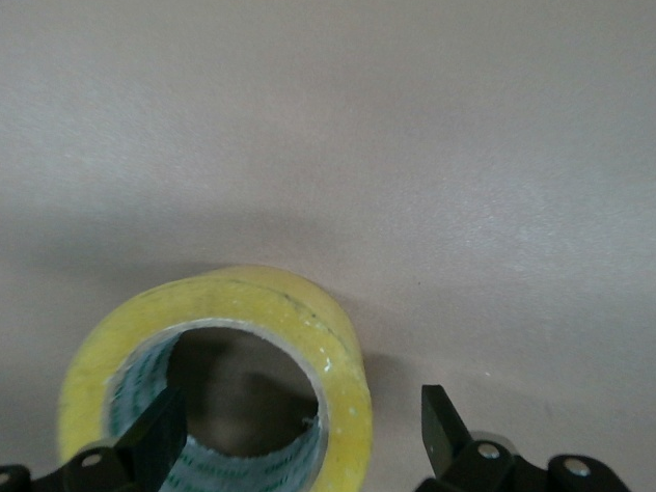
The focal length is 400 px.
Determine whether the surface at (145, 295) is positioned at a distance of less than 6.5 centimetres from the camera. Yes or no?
no
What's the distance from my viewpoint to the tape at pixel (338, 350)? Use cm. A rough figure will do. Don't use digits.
thirteen centimetres
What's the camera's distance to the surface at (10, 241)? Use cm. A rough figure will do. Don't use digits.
eighteen centimetres
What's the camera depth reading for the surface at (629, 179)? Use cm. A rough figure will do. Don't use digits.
seventeen centimetres
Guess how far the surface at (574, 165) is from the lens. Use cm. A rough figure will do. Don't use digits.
seventeen centimetres
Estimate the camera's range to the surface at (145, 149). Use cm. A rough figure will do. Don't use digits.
eighteen centimetres
